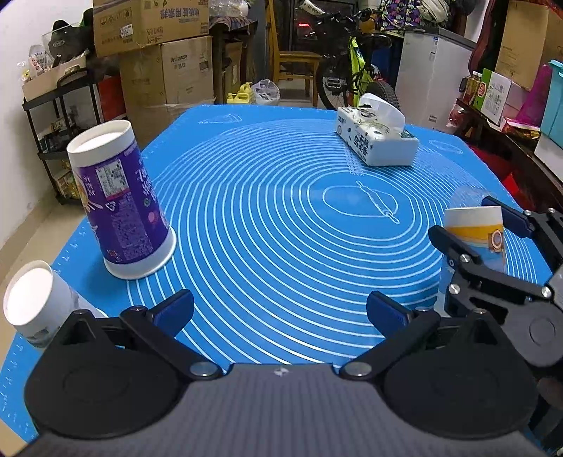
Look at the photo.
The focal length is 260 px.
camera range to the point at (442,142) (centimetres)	48.5
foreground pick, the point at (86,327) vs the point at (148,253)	point at (86,327)
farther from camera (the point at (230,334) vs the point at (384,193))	point at (384,193)
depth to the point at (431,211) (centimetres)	30.1
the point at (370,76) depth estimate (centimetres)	98.5
